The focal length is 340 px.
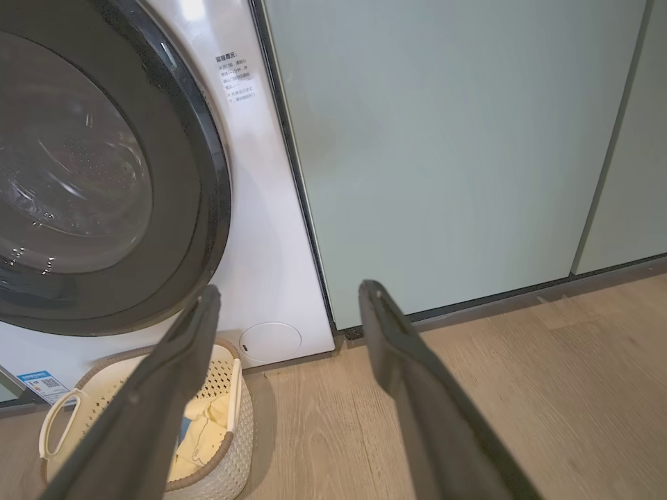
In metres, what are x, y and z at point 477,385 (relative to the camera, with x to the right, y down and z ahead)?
(0.240, 0.229, 0.602)

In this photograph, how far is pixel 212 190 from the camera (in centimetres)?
36.7

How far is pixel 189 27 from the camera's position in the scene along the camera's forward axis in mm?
313

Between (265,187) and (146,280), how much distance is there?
205mm

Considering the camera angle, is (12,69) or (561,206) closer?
(12,69)

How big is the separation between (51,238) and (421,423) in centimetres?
56.5

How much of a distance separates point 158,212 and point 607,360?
74.1 cm

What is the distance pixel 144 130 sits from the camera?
338 millimetres

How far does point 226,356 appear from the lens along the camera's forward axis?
1.841 ft

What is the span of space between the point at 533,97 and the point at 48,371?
2.897 feet

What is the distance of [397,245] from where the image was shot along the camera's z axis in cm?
53.1

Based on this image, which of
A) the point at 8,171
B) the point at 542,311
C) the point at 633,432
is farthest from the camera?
the point at 542,311

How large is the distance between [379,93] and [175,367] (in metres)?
0.390

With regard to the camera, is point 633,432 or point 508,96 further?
point 633,432

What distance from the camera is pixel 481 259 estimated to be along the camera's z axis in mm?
586

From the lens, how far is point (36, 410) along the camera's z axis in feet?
2.209

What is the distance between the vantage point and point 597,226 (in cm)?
59.5

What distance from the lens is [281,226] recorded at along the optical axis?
46.8 centimetres

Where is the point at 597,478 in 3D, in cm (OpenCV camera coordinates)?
(34.9, 30.3, 47.3)

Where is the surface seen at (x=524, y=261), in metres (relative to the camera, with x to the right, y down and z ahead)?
(0.318, 0.020, 0.609)

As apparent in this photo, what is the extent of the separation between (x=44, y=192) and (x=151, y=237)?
16.9cm

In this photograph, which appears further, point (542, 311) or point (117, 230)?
point (542, 311)

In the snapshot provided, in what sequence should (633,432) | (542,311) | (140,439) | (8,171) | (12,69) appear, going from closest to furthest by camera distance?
(140,439) < (12,69) < (8,171) < (633,432) < (542,311)
